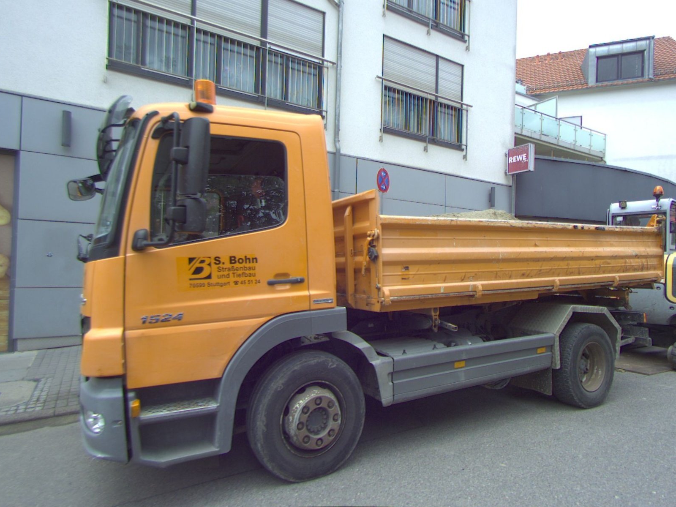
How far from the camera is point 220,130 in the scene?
8.91ft

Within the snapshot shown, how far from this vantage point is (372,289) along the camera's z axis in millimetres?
3181

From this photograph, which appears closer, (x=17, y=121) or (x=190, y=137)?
(x=190, y=137)

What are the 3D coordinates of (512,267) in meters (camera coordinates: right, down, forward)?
(1.61, 0.13, 3.79)

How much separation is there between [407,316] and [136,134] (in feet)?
7.99

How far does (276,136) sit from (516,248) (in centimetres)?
237

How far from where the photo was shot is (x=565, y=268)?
4169mm

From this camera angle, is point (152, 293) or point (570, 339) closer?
point (152, 293)

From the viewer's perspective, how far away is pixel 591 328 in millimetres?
4413

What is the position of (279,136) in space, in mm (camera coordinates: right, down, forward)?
(-400, -773, 2888)

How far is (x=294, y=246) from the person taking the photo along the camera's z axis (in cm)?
290

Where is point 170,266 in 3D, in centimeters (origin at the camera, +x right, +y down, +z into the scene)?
(-100, 8, 253)

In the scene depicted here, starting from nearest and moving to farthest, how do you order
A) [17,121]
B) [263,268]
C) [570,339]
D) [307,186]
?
[263,268], [307,186], [570,339], [17,121]

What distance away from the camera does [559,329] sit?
4.37 m

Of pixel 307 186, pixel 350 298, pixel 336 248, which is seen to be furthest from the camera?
pixel 336 248

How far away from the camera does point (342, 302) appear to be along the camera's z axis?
3585mm

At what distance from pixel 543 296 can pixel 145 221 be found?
15.8 ft

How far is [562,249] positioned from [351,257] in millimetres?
2261

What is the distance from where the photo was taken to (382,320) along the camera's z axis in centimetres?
395

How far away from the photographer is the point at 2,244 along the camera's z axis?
246 inches

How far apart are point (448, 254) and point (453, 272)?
174mm

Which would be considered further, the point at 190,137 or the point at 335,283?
the point at 335,283

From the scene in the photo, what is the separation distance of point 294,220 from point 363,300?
838 mm
